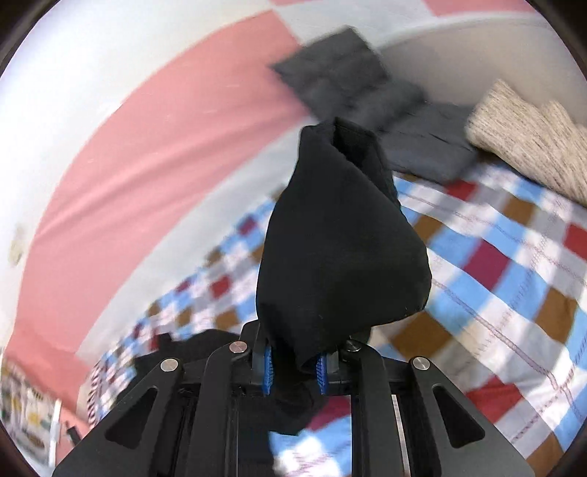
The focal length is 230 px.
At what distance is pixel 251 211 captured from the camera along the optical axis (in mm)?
766

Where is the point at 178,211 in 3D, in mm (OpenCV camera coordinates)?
(-376, -90, 674)

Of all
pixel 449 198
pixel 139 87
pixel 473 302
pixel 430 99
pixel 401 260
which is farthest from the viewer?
pixel 430 99

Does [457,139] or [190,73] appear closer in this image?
[457,139]

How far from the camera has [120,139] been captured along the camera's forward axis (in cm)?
51.1

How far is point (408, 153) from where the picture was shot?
52.2 centimetres

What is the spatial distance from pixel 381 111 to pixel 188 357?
2.834ft

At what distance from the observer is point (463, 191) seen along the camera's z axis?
38.4cm

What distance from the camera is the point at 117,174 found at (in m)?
0.548

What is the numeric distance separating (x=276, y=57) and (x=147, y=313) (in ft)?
3.361

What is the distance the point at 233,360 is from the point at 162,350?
0.544 m

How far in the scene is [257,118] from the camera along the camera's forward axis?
2.149 feet

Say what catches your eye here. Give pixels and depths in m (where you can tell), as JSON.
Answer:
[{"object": "bedspread", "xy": [495, 278]}, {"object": "grey cushion", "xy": [352, 84], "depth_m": 0.623}]

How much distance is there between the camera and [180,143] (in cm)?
59.9

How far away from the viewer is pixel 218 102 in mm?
591

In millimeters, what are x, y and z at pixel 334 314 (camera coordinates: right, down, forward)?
(14, 26, 75)

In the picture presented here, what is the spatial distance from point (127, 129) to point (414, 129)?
0.882m

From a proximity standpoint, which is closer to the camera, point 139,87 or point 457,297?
point 457,297
